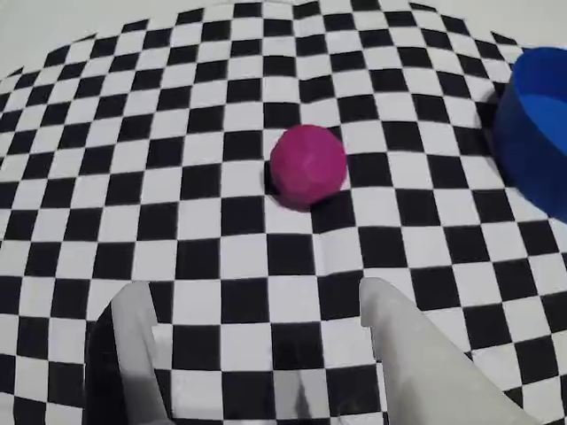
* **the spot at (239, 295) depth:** 195mm
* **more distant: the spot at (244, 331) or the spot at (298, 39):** The spot at (298, 39)
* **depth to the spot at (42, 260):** 198mm
